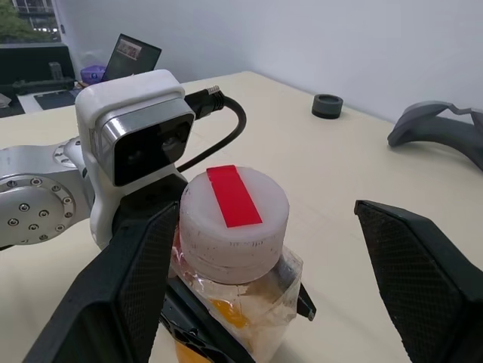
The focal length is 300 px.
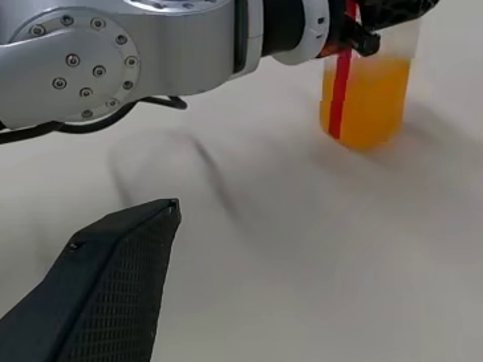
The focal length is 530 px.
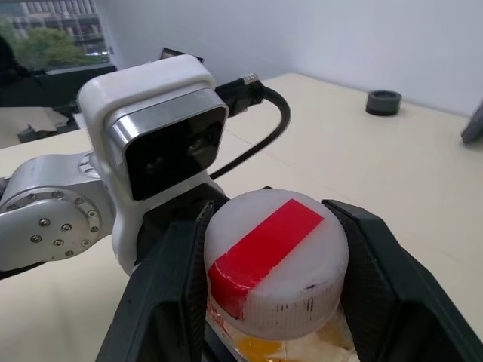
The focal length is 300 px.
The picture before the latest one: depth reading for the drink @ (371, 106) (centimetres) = 34.5
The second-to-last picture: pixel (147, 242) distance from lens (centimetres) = 8.8
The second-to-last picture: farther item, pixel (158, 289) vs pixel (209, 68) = pixel (209, 68)
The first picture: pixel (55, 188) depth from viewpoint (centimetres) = 18.9
